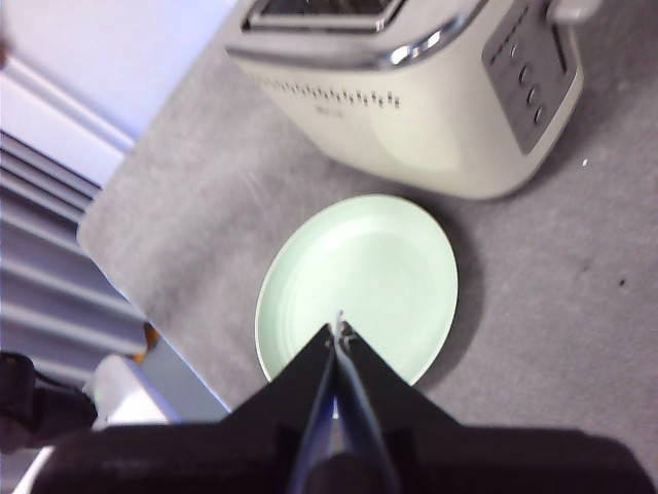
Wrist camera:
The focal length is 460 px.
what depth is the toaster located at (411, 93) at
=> 11.3in
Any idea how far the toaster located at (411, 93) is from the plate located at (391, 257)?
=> 6.7in
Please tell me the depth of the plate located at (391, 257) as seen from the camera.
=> 16.6in
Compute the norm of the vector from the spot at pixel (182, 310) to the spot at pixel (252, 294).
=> 4.2in
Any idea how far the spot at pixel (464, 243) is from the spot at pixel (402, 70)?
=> 6.8in
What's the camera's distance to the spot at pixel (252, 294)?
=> 19.8in
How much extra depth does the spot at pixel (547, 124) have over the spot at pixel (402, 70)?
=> 3.2in
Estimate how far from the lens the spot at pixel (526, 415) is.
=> 12.0in
